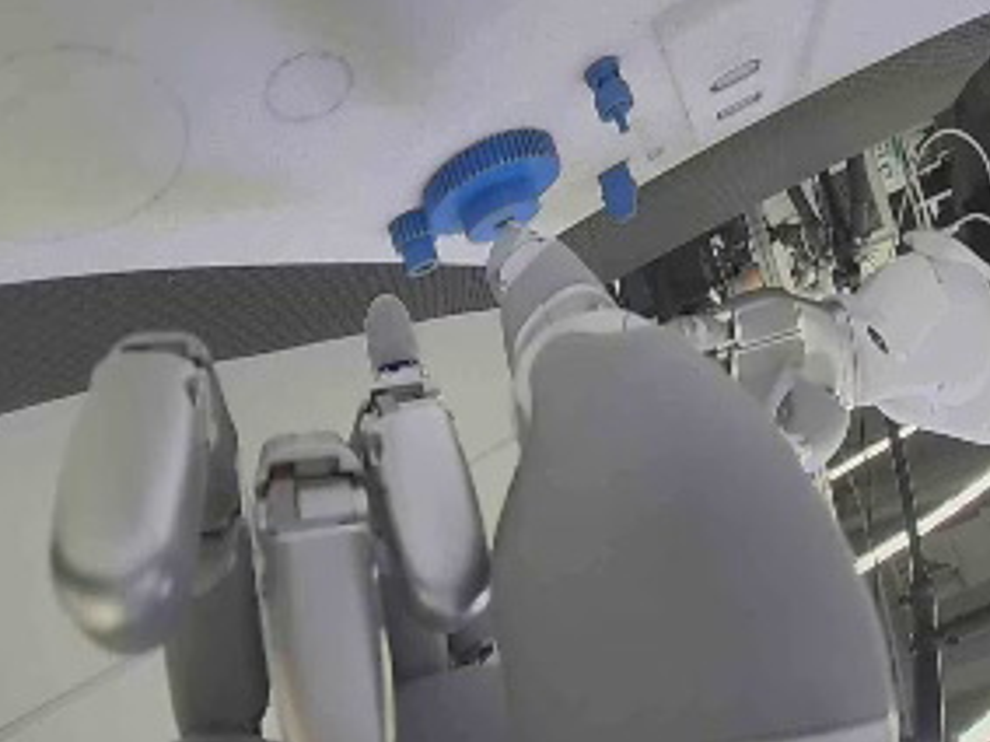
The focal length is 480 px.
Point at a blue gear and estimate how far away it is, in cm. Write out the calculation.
Location: (484, 187)
Edge pixels: (427, 220), (558, 154)
Span in the image = √((558 - 427)² + (220 - 154)²) = 147 px
Actual span ≈ 5.6 cm
Depth = focal length · actual span / span in the image = 480 · 5.6 / 147 = 18.3 cm
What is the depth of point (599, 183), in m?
0.276
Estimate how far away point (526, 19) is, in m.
0.112
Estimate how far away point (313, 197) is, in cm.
15.2
